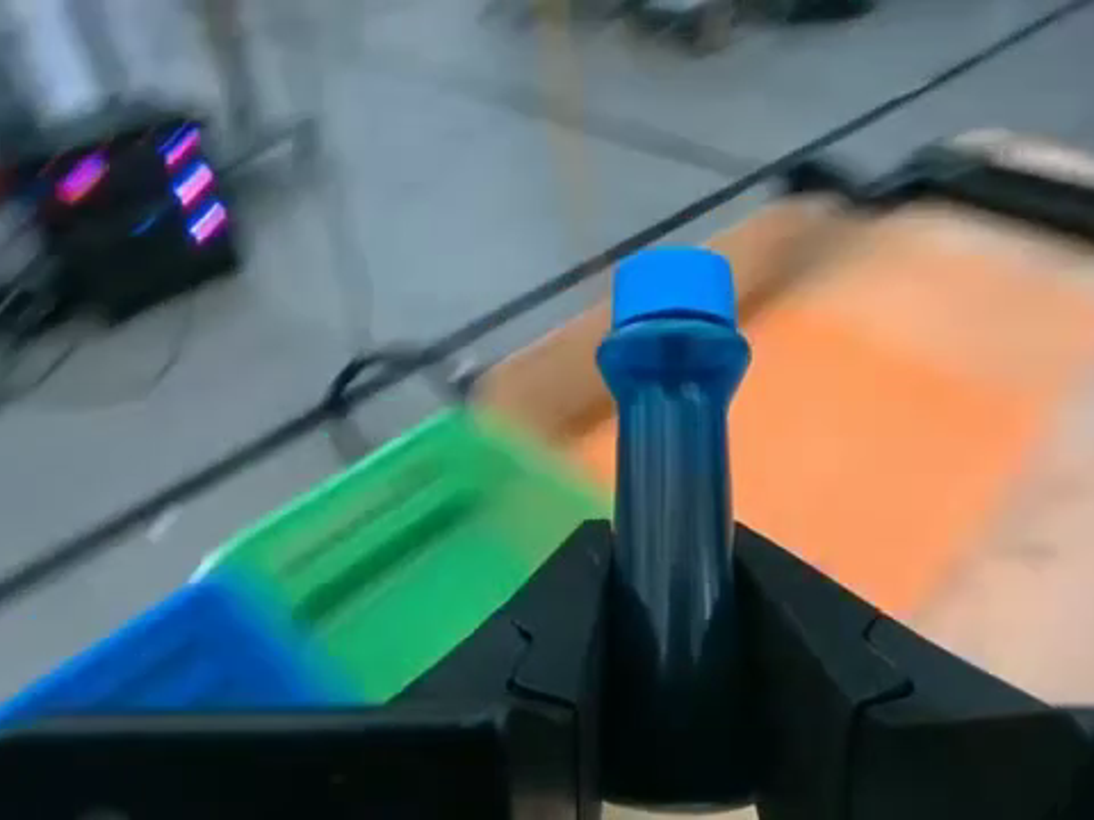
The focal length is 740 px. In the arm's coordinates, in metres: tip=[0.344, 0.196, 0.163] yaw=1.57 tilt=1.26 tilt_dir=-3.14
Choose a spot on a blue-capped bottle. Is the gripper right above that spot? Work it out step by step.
Blue-capped bottle: pixel (668, 477)
Going straight down, the gripper lands at: (658, 546)
Error right in the picture ~ 0.000 m
Error up in the picture ~ -0.008 m (measured parallel to the ground, though from here the point appears above the landing spot)
Picture right, in the arm's axes = (cos(yaw), sin(yaw)) = (cos(1.57), sin(1.57)) = (0.001, 1.000)
Picture up, in the arm's axes = (-sin(yaw), cos(yaw)) = (-1.000, 0.001)
Move = error right * picture right + error up * picture up = 0.000 * (0.001, 1.000) + (-0.008) * (-1.000, 0.001) = (0.008, 0.000) m
Goal = tip + move = (0.344, 0.196) + (0.008, 0.000) = (0.352, 0.196) m
Distance to move = sqrt(0.008**2 + 0.000**2) = 0.008 m
Lined up (within 0.02 m)? 0.008 < 0.02, so yes
